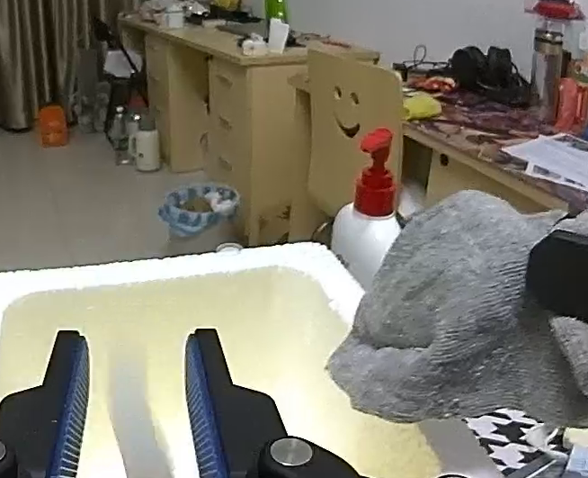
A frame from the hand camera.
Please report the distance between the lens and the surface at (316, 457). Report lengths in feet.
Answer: 0.3 ft or so.
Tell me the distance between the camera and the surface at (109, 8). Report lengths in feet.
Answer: The depth is 10.8 ft.
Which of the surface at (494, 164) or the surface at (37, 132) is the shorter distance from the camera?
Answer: The surface at (494, 164), I think.
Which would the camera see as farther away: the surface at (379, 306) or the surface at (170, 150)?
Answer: The farther one is the surface at (170, 150).
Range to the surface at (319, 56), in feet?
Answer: Roughly 4.3 ft from the viewpoint.
